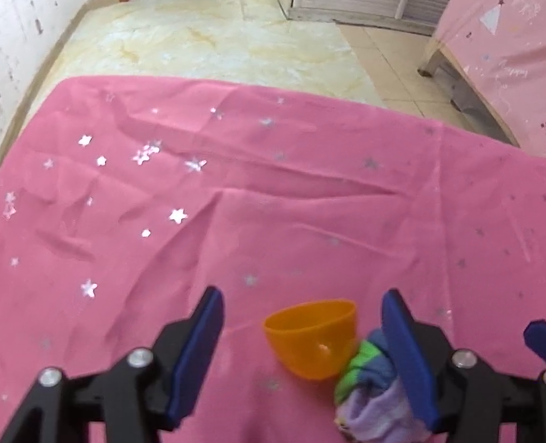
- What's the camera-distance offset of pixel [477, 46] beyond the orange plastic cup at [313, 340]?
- Approximately 102.6cm.
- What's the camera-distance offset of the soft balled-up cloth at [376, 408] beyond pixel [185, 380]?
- Approximately 3.2cm.
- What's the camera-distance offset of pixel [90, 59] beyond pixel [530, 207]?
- Approximately 126.8cm.
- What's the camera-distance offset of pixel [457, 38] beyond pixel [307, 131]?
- Approximately 102.6cm.
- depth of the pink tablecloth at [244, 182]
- Approximately 20.2cm.
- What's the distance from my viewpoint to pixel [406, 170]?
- Approximately 21.9cm.
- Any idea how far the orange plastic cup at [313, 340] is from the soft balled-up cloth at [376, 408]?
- Approximately 3.9cm.
